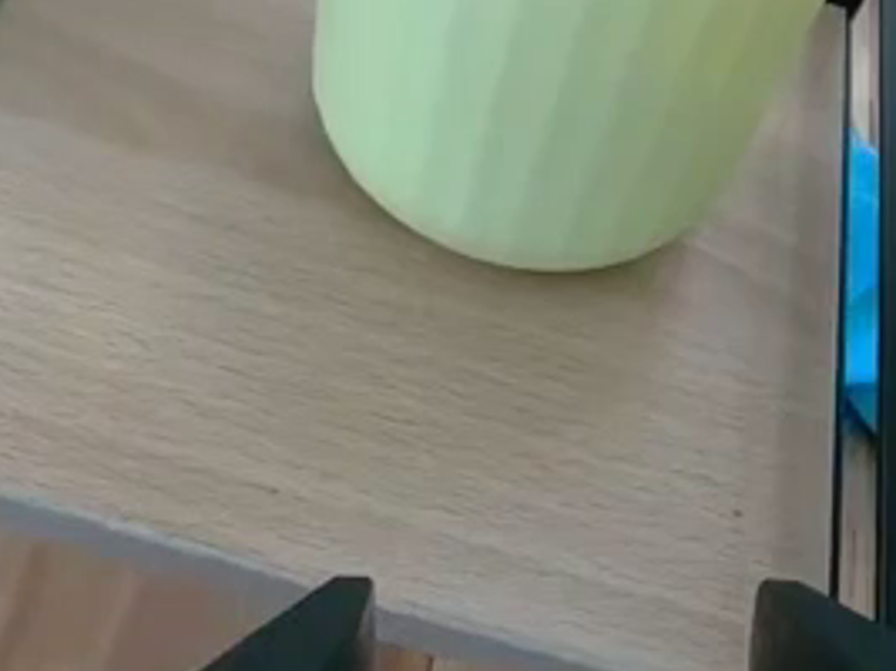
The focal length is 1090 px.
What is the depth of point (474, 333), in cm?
19.6
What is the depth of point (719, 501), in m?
0.187
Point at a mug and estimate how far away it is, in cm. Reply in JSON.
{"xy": [558, 35], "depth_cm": 15.6}
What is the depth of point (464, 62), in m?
0.164
